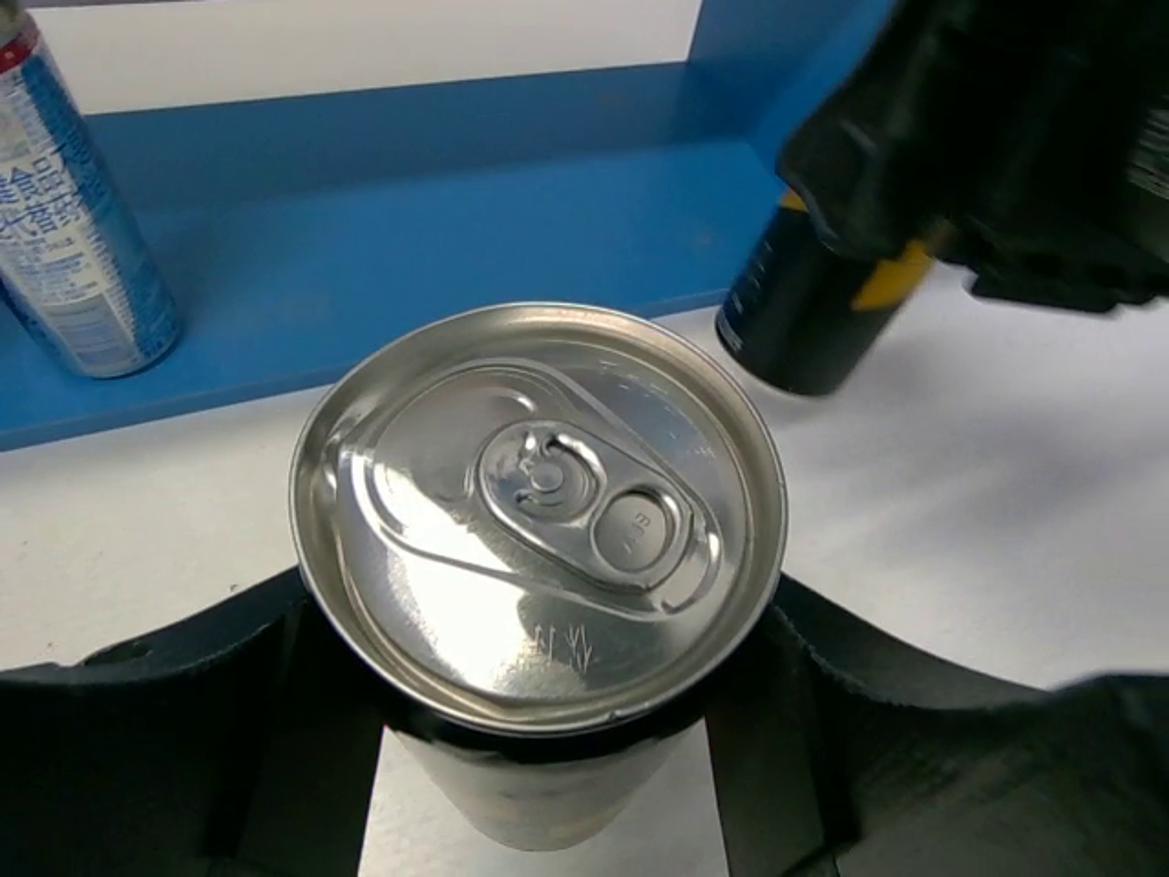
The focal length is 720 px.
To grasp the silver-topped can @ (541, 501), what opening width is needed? approximately 5.3 centimeters
